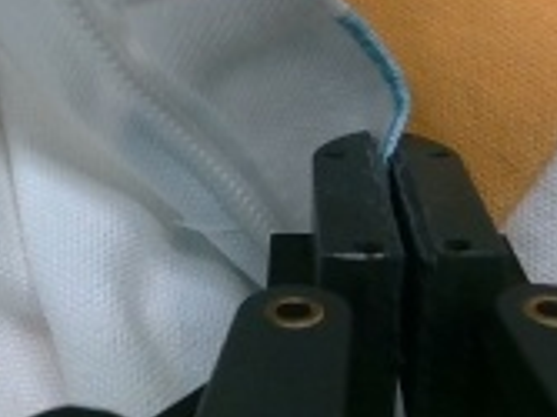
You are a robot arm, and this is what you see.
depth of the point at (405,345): 7.7 cm
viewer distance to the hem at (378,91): 8.5 cm
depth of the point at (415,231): 7.5 cm
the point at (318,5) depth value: 7.9 cm
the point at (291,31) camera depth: 8.1 cm
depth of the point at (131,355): 8.8 cm
